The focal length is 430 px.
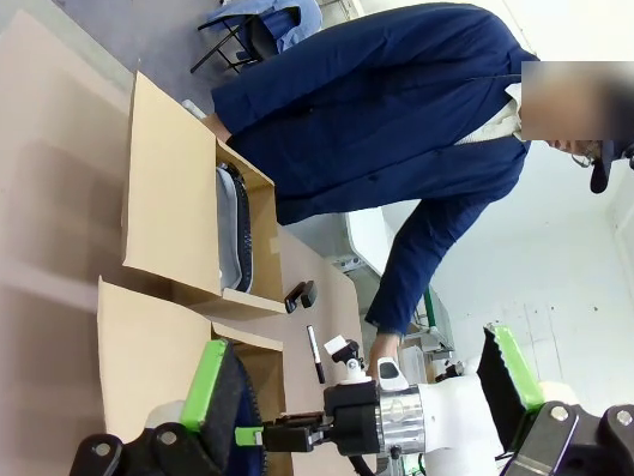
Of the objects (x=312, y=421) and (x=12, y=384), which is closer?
(x=12, y=384)

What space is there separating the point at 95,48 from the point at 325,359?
141.8 centimetres

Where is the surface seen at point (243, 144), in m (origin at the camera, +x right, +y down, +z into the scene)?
(-0.154, -0.195, 0.890)

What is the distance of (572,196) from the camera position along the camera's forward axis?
3283 millimetres

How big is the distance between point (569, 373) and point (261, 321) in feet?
10.33

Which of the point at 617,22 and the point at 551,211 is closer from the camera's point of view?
the point at 617,22

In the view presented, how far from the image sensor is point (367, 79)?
780mm

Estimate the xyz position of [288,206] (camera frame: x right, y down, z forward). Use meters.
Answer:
(-0.065, -0.070, 0.974)

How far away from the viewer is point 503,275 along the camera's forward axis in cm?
355.2

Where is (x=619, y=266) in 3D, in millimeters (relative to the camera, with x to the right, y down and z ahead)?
(2649, 263, 3176)

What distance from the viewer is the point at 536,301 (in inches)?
130.93

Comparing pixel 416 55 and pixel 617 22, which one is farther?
pixel 617 22

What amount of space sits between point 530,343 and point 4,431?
3587 mm

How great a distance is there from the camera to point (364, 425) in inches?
18.60

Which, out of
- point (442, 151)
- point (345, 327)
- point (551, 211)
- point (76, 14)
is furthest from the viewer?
point (551, 211)

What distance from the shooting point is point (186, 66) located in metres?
2.10

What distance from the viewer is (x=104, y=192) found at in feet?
1.66

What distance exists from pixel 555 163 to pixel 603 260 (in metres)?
1.05

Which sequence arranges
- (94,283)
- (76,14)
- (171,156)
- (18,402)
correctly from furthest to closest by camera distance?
1. (76,14)
2. (171,156)
3. (94,283)
4. (18,402)

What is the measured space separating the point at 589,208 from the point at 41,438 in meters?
4.10

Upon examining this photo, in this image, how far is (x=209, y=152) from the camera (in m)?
0.60

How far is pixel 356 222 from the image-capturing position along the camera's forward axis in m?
1.61

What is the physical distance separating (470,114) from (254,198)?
1.449 ft
